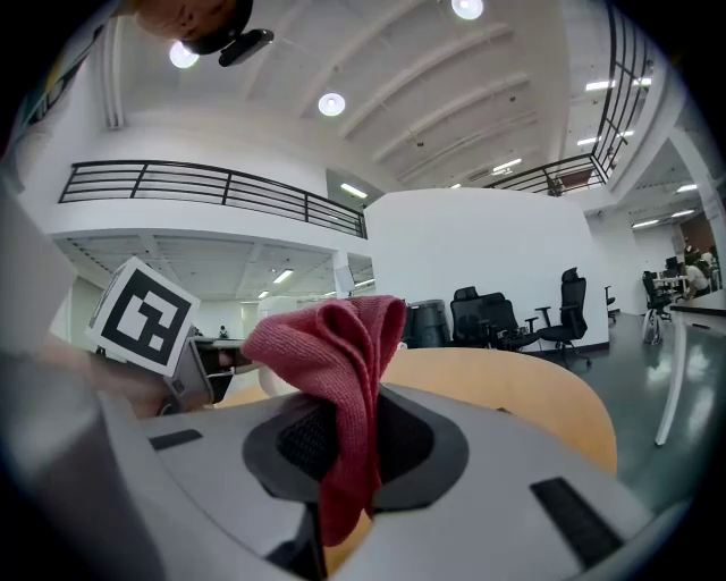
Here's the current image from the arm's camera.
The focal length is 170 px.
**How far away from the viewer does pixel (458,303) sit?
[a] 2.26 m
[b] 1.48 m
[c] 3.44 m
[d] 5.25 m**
a

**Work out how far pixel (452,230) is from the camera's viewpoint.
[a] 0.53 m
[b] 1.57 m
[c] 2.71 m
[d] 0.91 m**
c

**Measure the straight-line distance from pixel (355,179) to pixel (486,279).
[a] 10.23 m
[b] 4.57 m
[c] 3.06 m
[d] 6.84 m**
b

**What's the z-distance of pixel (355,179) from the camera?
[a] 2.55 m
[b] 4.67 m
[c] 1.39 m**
b

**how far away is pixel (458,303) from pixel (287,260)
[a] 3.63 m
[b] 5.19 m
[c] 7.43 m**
a

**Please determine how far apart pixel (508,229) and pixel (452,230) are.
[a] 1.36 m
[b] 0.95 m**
b

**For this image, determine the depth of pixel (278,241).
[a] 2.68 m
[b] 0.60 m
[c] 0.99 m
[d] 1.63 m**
a

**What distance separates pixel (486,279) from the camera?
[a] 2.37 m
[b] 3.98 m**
a

